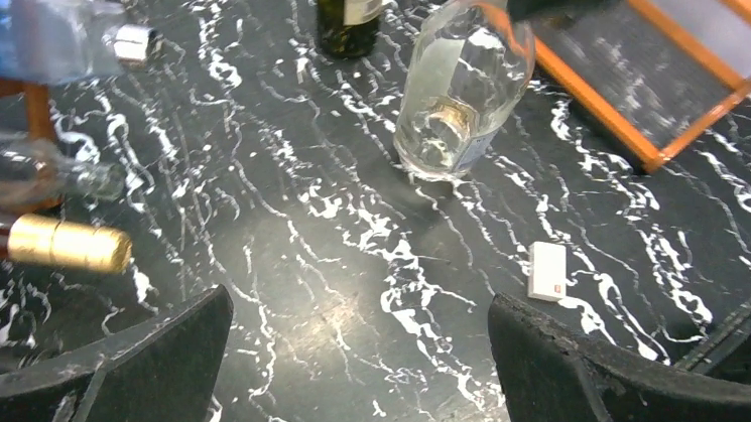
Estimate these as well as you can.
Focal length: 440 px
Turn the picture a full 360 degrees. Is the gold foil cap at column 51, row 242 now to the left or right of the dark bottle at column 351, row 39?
left
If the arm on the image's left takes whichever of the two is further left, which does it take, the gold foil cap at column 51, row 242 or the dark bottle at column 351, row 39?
the gold foil cap
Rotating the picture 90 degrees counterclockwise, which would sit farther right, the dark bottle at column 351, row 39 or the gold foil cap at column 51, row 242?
the gold foil cap
